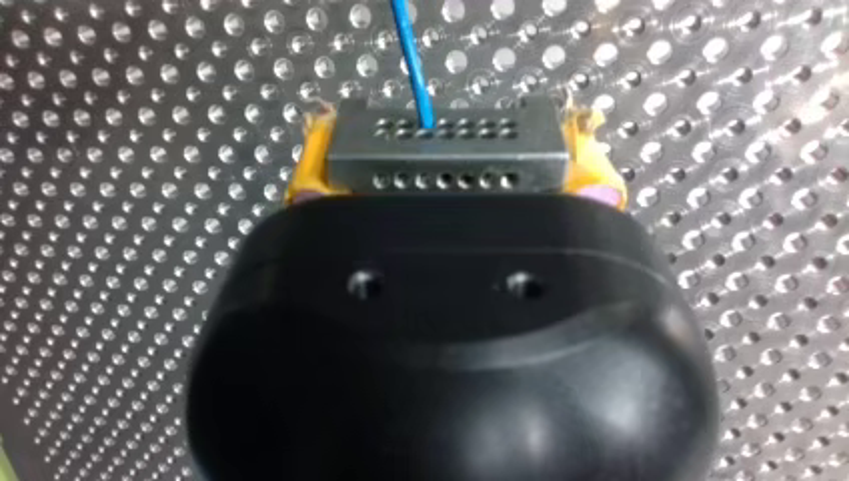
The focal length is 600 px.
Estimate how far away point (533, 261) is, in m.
0.079
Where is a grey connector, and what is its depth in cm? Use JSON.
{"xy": [493, 149], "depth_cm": 11.7}
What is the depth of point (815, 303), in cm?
26.4
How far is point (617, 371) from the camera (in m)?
0.070
